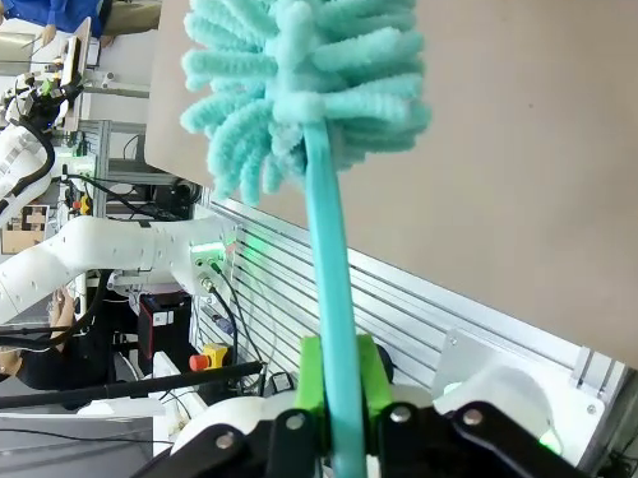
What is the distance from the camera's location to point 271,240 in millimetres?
922

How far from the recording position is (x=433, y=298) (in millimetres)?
607

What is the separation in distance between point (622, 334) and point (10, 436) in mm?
4492

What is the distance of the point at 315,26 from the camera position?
0.398ft

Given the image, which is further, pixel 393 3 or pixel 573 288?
pixel 573 288

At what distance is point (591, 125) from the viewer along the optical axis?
1.063 ft

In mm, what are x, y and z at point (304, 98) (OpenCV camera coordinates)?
(-4, -38, 121)

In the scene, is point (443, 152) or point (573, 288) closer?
point (573, 288)

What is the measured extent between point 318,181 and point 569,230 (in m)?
0.302

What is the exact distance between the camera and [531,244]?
37.5 centimetres

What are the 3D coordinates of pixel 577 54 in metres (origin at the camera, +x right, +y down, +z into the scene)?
(0.219, -0.152, 0.326)

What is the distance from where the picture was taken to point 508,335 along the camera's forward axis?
20.29 inches

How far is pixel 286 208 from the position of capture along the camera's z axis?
64.7 cm

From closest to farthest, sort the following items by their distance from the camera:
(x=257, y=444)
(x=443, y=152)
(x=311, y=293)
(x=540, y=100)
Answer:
(x=257, y=444)
(x=540, y=100)
(x=443, y=152)
(x=311, y=293)

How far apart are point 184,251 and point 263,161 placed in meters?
0.918

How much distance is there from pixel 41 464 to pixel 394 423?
4.218 m

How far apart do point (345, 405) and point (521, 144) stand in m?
0.336

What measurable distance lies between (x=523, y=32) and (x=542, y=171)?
12.7 cm

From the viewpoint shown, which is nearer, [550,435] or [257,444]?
[257,444]

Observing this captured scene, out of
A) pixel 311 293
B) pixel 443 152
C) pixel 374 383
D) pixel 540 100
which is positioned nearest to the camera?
pixel 374 383

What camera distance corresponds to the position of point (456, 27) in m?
0.419

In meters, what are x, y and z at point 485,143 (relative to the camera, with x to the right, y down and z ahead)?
(0.155, -0.088, 0.406)

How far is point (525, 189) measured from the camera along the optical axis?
14.83 inches
